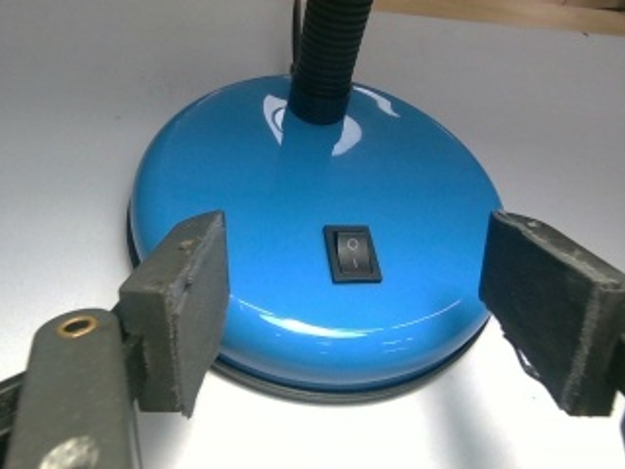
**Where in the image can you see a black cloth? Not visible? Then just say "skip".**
skip

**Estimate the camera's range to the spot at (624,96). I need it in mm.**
Roughly 286 millimetres

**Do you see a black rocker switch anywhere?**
Yes

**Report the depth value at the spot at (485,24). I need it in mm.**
Roughly 321 millimetres

